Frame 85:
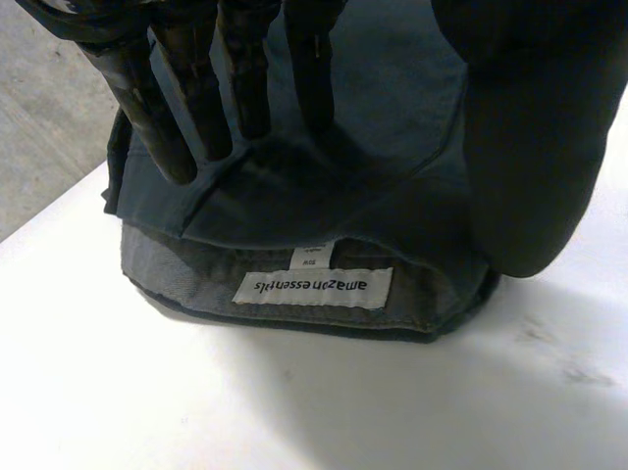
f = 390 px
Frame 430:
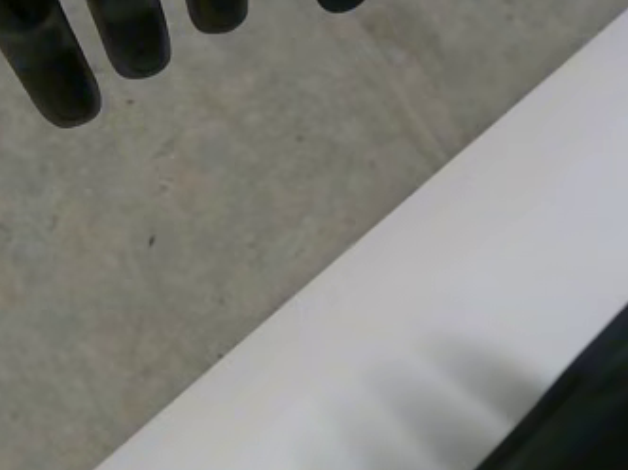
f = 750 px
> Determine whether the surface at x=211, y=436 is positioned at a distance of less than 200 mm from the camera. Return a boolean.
False
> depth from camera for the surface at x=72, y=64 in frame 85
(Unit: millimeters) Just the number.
573
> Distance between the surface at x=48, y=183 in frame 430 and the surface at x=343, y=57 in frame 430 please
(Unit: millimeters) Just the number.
227
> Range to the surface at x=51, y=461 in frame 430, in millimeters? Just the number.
543
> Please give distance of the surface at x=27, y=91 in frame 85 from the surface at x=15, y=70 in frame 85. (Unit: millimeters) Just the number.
29
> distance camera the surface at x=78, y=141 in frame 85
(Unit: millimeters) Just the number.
594
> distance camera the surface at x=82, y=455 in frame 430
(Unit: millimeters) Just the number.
546
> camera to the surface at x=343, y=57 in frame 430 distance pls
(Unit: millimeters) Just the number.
555
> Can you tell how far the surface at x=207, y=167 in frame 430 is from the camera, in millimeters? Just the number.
543
